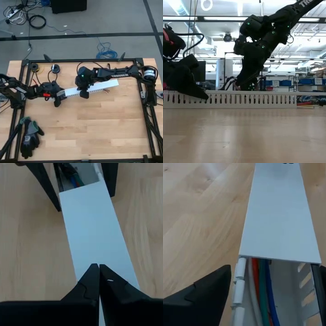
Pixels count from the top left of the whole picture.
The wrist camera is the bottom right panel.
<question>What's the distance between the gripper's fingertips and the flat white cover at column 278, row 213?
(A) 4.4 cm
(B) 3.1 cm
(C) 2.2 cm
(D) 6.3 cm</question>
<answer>A</answer>
